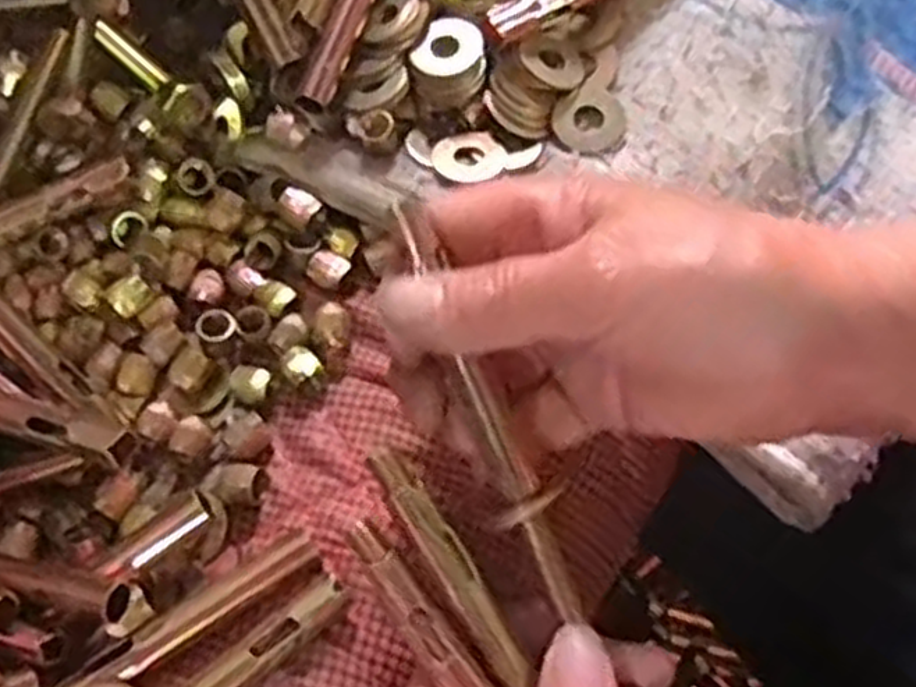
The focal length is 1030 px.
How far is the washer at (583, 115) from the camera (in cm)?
35.0
